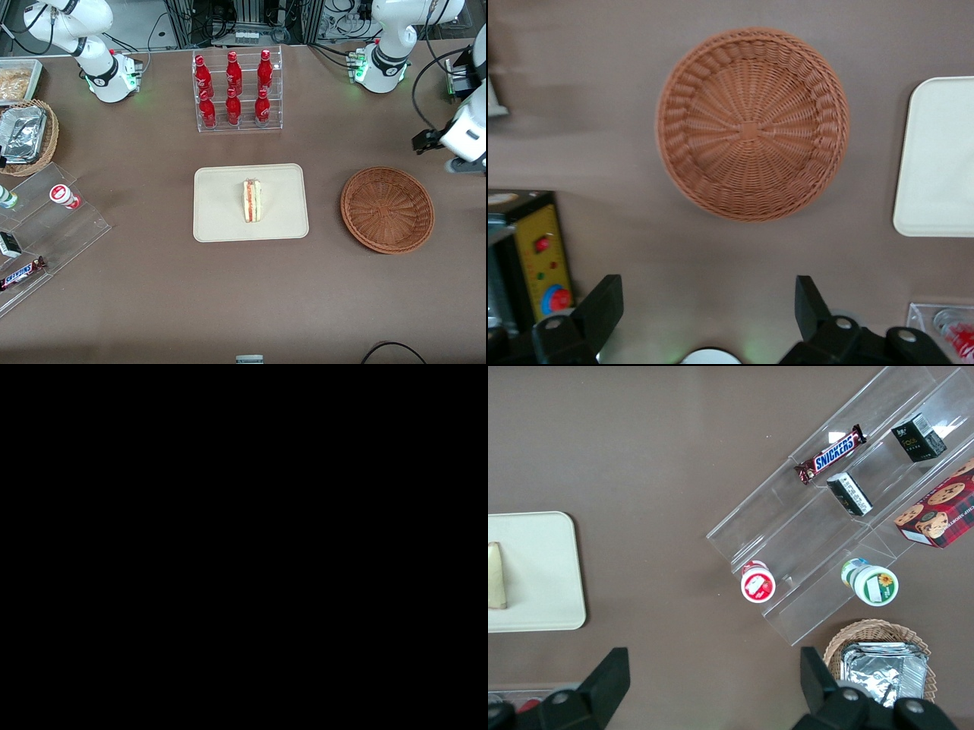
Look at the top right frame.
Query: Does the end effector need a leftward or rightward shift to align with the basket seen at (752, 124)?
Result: right
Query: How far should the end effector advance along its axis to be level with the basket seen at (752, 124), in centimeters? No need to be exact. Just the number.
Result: 34
